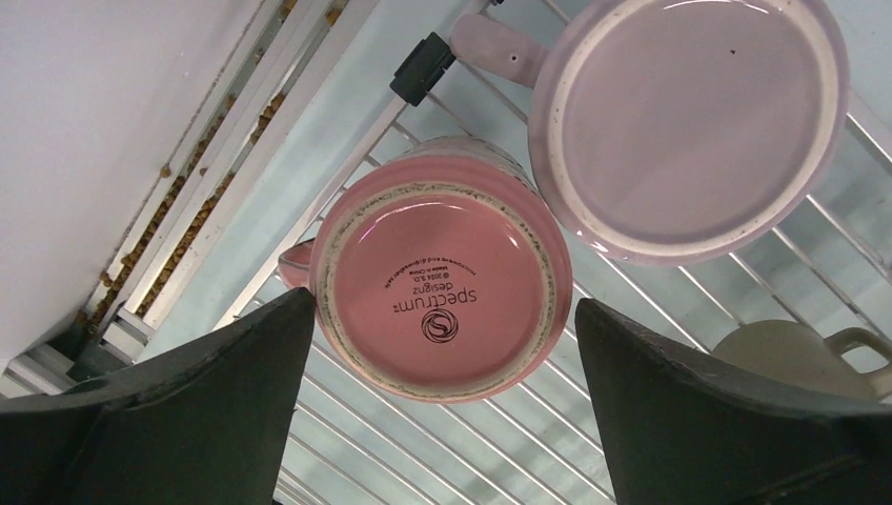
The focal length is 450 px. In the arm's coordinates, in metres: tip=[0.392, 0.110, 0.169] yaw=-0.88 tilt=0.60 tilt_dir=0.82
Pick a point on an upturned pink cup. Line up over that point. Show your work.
Upturned pink cup: pixel (443, 295)
Spot straight below the gripper: (443, 307)
Error right in the image ≈ 0.000 m
Error up in the image ≈ 0.006 m
Image right, in the arm's axes = (cos(yaw), sin(yaw)) = (cos(-0.88), sin(-0.88)) = (0.637, -0.771)
Image up, in the arm's axes = (-sin(yaw), cos(yaw)) = (0.771, 0.637)
Move = error right × image right + error up × image up = 0.000 × (0.637, -0.771) + 0.006 × (0.771, 0.637) = (0.005, 0.004) m
Target = tip + move = (0.392, 0.110) + (0.005, 0.004) = (0.397, 0.114) m
Distance to move = √(0.005² + 0.004²) = 0.006 m
Already lined up (within 0.02 m)? 0.006 < 0.02, so yes
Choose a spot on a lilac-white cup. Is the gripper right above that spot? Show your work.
Lilac-white cup: pixel (684, 116)
Spot straight below the gripper: (443, 307)
Error right in the image ≈ 0.078 m
Error up in the image ≈ 0.061 m
Image right, in the arm's axes = (cos(yaw), sin(yaw)) = (cos(-0.88), sin(-0.88)) = (0.637, -0.771)
Image up, in the arm's axes = (-sin(yaw), cos(yaw)) = (0.771, 0.637)
Move = error right × image right + error up × image up = 0.078 × (0.637, -0.771) + 0.061 × (0.771, 0.637) = (0.097, -0.021) m
Target = tip + move = (0.392, 0.110) + (0.097, -0.021) = (0.489, 0.089) m
Distance to move = √(0.097² + (-0.021)²) = 0.099 m
Lined up (within 0.02 m)? 0.099 ≥ 0.02, so no
